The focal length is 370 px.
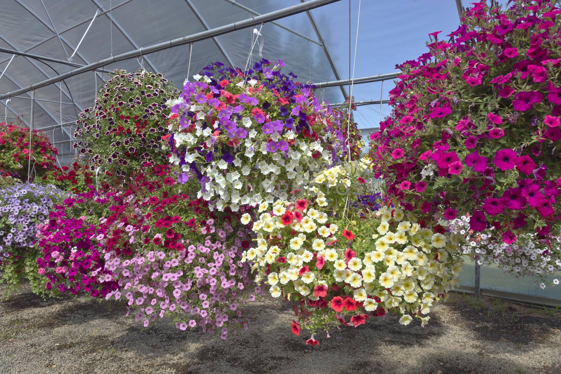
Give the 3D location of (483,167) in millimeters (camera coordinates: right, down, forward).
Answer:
(604, -59, 1111)

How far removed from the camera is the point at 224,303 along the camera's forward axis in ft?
7.20

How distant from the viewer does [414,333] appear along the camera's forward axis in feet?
11.1

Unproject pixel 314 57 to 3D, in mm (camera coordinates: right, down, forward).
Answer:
(575, -2195, 6352)

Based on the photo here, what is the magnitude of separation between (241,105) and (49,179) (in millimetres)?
4179

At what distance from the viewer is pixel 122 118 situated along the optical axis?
2.99 m

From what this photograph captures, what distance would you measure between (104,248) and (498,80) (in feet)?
7.67

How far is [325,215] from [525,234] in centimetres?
78

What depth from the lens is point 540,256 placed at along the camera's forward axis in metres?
3.73

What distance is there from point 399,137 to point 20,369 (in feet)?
9.41

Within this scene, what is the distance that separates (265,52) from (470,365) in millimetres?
5318

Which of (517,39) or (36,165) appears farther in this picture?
(36,165)

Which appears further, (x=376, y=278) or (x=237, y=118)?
(x=237, y=118)

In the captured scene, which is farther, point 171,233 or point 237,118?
point 171,233

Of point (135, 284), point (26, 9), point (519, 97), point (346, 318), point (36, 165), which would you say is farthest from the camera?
point (26, 9)

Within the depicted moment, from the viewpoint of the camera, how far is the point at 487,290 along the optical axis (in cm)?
450

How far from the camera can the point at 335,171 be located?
1.76 m

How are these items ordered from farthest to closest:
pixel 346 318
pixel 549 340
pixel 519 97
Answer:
pixel 549 340, pixel 346 318, pixel 519 97

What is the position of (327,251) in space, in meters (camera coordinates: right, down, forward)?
(0.18, 0.25, 1.47)

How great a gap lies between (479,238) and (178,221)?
3.42m

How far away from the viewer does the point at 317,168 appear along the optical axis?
1.98 m

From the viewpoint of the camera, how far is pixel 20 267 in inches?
127

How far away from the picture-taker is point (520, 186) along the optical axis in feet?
3.60
